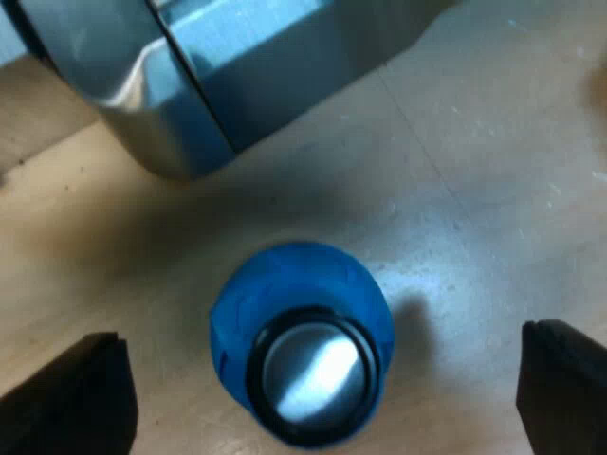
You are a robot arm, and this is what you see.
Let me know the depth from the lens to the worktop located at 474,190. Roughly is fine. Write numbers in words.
seventeen centimetres
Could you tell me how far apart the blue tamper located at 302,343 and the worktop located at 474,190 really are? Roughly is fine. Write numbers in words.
ten centimetres
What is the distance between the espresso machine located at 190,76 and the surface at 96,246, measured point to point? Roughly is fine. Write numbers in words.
seven centimetres
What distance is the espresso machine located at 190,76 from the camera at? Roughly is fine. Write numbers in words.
twelve centimetres
